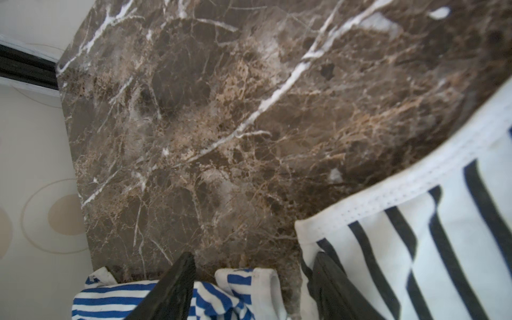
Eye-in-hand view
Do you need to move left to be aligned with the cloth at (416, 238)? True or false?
false

